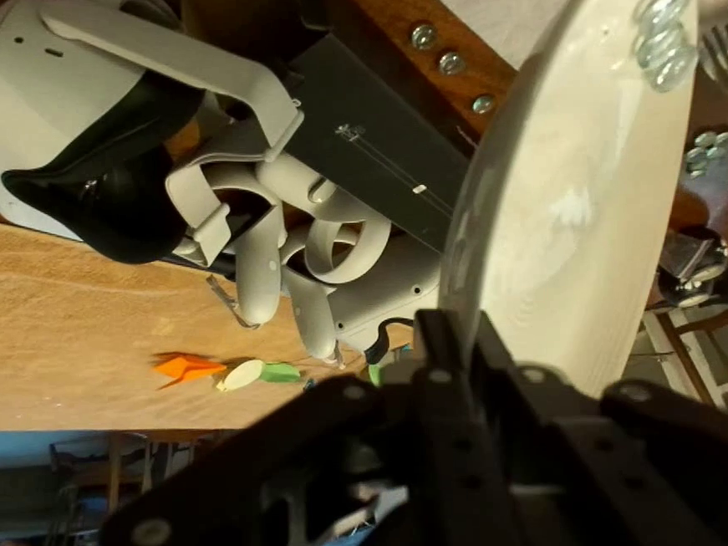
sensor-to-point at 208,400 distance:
102.9 cm
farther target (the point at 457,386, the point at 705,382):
the point at 705,382
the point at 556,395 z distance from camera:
12.3 cm
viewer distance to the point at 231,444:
10.2 cm
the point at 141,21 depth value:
32.0 cm
